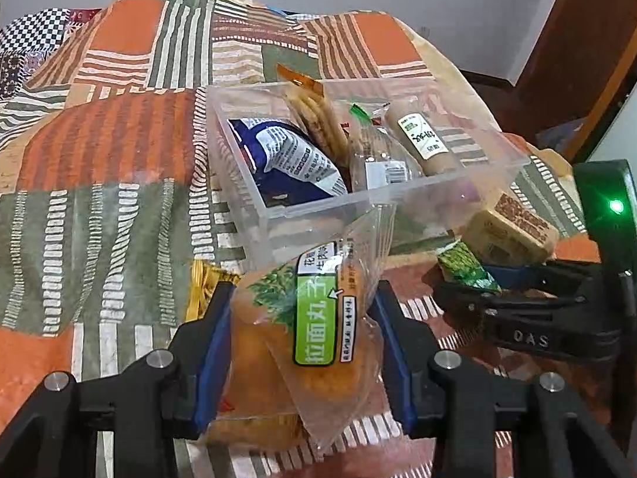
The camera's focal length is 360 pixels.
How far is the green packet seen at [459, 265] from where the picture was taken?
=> Roughly 239 mm.
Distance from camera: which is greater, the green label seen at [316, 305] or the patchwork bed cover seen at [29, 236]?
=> The patchwork bed cover.
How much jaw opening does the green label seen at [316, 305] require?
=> Roughly 12 mm.
